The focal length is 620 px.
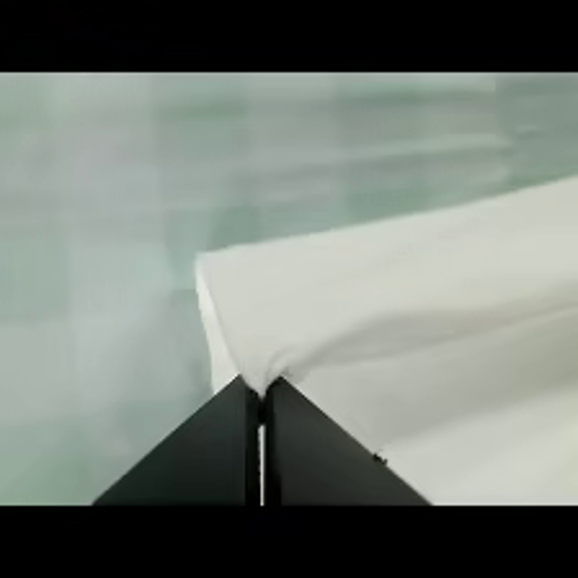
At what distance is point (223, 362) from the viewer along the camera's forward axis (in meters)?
0.25

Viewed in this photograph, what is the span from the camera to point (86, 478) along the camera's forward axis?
241 millimetres

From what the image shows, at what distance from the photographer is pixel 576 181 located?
288 millimetres

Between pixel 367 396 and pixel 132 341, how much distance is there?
100 millimetres

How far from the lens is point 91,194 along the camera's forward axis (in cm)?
24.6

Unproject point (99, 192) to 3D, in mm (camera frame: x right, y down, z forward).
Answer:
(-68, -42, 246)

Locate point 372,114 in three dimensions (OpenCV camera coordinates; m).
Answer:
(0.045, -0.081, 0.271)

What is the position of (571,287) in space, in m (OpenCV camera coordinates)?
(0.135, -0.005, 0.278)

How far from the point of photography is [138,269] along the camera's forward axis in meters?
0.25

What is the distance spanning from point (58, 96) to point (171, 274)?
0.273 feet

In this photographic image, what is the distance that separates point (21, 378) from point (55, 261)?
4.7cm

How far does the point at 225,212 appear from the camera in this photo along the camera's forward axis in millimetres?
256

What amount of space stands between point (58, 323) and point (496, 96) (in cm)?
21.6

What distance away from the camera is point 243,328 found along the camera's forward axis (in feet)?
0.84

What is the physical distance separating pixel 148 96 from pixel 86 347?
104 mm

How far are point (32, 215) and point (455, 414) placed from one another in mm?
193

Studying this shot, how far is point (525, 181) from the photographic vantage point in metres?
0.28

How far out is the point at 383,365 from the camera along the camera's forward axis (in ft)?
0.87
